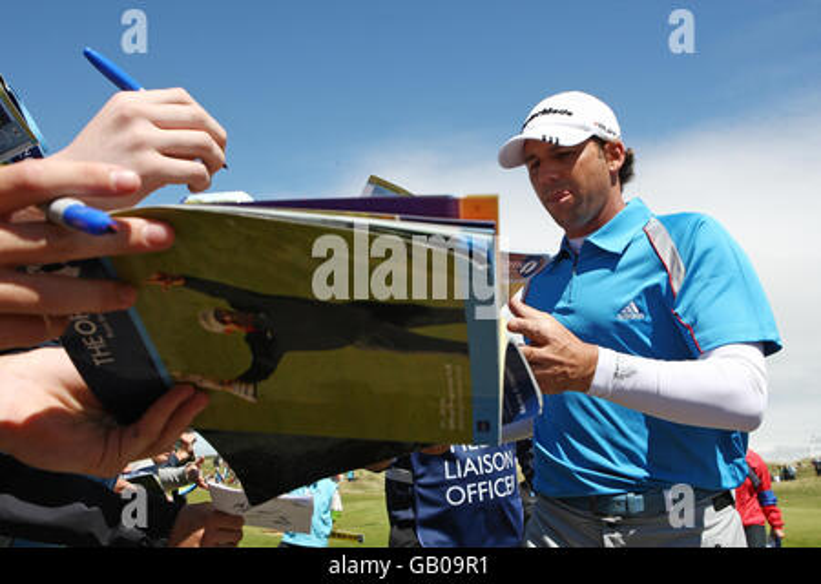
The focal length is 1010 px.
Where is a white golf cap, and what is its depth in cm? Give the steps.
Pixel: (562, 125)
Endpoints: (498, 152), (612, 110)
Size in the image = sqrt((612 - 498)^2 + (152 - 110)^2) = 121 px
Physical size ≈ 19.5 cm
Distance = focal length * physical size / size in the image = 1010 * 19.5 / 121 = 162.8 cm
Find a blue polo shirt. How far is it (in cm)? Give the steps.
Pixel: (655, 331)
Endpoints: (612, 491), (681, 214)
Size in the image = sqrt((681 - 612)^2 + (491 - 214)^2) = 285 px
Physical size ≈ 42.4 cm
Distance = focal length * physical size / size in the image = 1010 * 42.4 / 285 = 150.3 cm
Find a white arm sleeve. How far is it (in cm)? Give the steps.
Pixel: (688, 385)
Endpoints: (593, 380), (765, 391)
Size in the image = sqrt((765 - 593)^2 + (391 - 380)^2) = 172 px
Physical size ≈ 22.9 cm
Distance = focal length * physical size / size in the image = 1010 * 22.9 / 172 = 134.5 cm
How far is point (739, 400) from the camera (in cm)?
133.9
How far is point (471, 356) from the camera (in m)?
0.995
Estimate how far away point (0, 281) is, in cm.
92.7
